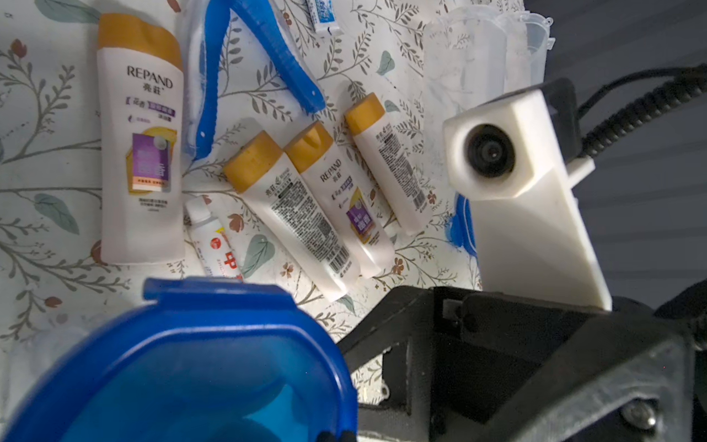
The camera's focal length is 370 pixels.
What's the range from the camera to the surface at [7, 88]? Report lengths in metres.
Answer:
About 0.164 m.
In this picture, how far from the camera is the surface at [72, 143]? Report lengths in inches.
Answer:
About 7.1 in.
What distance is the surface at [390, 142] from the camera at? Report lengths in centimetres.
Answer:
About 31.9 cm.
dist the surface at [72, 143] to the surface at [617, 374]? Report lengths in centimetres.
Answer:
About 23.3 cm.
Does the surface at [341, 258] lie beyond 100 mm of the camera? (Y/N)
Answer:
Y.
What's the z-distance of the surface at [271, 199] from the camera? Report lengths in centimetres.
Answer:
About 23.3 cm.
